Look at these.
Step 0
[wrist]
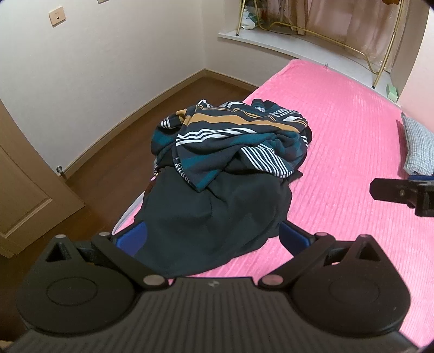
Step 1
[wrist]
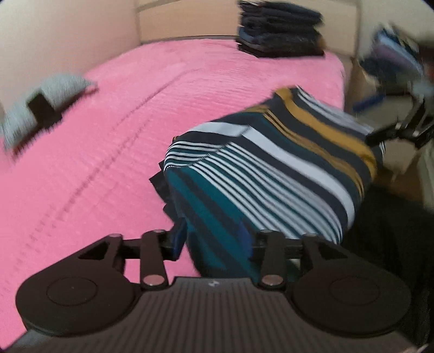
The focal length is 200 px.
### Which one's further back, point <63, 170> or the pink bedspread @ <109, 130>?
The pink bedspread @ <109, 130>, I'd say.

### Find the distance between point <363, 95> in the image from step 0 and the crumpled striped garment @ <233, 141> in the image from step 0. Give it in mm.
Best guess: 928 mm.

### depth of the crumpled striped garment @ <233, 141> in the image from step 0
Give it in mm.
Close to 442 mm.

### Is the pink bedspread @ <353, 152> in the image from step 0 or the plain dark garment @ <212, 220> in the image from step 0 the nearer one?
The closer one is the plain dark garment.

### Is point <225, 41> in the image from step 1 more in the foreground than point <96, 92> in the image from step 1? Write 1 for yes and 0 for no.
0

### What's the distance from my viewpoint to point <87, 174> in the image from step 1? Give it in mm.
320 mm, roughly.

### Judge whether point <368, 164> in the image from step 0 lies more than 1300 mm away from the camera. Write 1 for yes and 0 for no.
0

